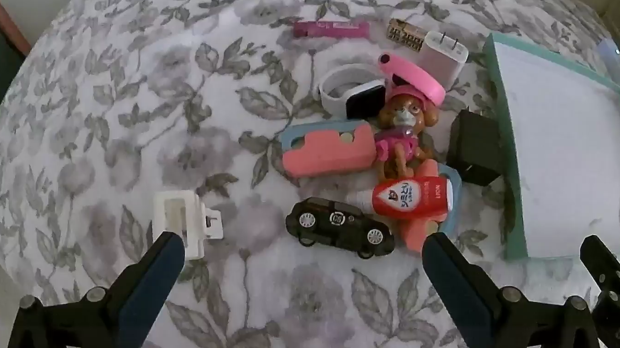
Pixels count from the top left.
To drag the glossy black toy car away from the white clip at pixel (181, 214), should I pull it rightward in the picture?

yes

Where, left or right, would the white clip be in a top-bottom flipped copy of the picture?

left

